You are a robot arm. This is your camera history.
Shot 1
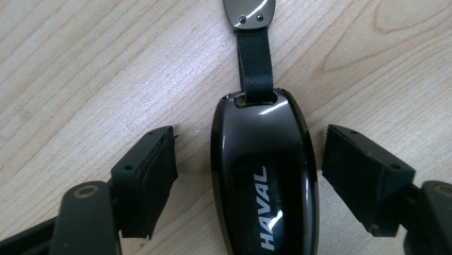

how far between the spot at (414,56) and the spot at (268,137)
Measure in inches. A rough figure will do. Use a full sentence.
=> The spot at (414,56) and the spot at (268,137) sit about 3 in from each other.
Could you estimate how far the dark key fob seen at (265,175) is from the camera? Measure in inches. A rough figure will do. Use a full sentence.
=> The camera is separated from the dark key fob seen at (265,175) by 3 in.
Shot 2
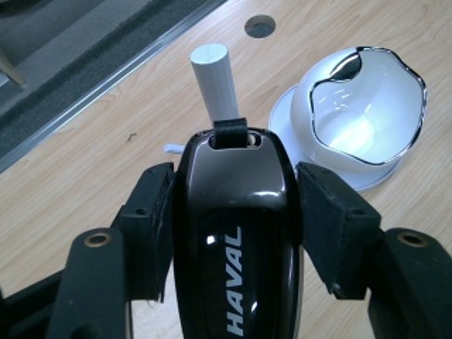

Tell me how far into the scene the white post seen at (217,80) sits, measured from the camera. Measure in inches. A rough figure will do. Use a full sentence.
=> From the lens, the white post seen at (217,80) is about 6 in away.
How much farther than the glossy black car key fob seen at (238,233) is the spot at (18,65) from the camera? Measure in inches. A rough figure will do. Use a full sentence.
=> The spot at (18,65) is more remote from the camera than the glossy black car key fob seen at (238,233) by 50 in.
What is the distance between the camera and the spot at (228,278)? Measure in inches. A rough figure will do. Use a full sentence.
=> By my estimate, the spot at (228,278) is 4 in from the camera.
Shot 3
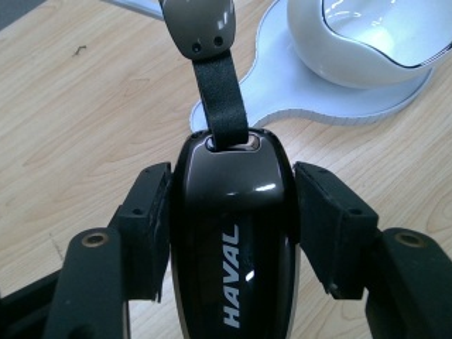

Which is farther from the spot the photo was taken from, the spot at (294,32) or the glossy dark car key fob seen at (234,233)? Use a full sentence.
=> From the camera's viewpoint, the farther of the spot at (294,32) and the glossy dark car key fob seen at (234,233) is the spot at (294,32).
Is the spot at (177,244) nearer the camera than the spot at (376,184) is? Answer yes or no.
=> yes
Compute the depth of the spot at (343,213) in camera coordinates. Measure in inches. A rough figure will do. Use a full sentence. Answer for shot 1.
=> The camera is separated from the spot at (343,213) by 4 in.
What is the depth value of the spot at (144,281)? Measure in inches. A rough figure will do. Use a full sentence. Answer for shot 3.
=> The spot at (144,281) has a depth from the camera of 3 in.
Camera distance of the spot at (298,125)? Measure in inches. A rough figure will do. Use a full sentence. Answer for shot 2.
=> The z-distance from the camera to the spot at (298,125) is 13 in.
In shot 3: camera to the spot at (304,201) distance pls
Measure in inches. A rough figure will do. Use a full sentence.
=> The distance between the lens and the spot at (304,201) is 4 in.
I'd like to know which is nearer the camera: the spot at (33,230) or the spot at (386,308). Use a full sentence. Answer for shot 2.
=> Of the spot at (33,230) and the spot at (386,308), nearest the camera position is the spot at (386,308).
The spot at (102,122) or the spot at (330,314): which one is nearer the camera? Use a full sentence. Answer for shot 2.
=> Between the spot at (102,122) and the spot at (330,314), the one closer to the camera is the spot at (330,314).
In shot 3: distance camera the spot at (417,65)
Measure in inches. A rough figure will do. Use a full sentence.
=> The camera is separated from the spot at (417,65) by 9 in.
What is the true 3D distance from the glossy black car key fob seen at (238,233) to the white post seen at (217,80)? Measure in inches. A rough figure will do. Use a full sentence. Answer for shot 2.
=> The real-world distance between the glossy black car key fob seen at (238,233) and the white post seen at (217,80) is approximately 4 in.
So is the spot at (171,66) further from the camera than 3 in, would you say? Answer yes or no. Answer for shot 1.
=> yes
